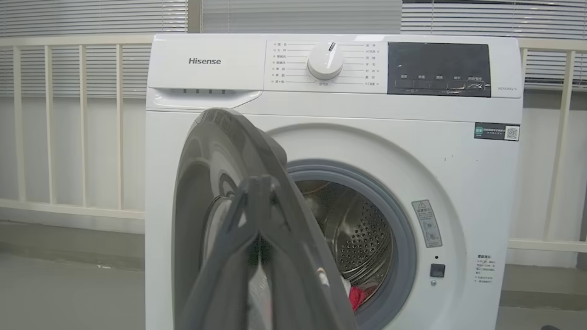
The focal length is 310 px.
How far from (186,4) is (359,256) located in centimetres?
123.3

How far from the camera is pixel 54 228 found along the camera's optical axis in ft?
4.786

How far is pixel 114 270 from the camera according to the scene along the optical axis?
1317 millimetres

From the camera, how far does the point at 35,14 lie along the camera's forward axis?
1266mm

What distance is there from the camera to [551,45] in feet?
3.967

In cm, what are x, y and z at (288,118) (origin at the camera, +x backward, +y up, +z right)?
(-49.7, 7.4, -0.9)

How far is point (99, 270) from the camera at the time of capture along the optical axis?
4.293 feet

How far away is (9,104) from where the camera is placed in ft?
4.308

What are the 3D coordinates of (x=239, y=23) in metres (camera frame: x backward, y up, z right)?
(-1.281, 0.602, -0.229)

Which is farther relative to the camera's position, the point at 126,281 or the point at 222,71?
the point at 126,281

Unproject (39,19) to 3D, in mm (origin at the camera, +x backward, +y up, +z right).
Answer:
(-1268, 683, -1179)

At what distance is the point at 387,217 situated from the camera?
1.727 ft

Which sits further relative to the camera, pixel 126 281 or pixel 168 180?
pixel 126 281

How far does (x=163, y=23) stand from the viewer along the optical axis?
1.280 m

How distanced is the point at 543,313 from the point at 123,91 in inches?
78.13

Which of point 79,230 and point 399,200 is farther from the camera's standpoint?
point 79,230

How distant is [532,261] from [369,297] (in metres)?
1.464

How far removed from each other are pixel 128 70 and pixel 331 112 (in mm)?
1174

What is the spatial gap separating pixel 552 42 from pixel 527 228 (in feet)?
2.660

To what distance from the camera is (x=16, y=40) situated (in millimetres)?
1204

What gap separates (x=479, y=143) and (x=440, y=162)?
6.3 cm
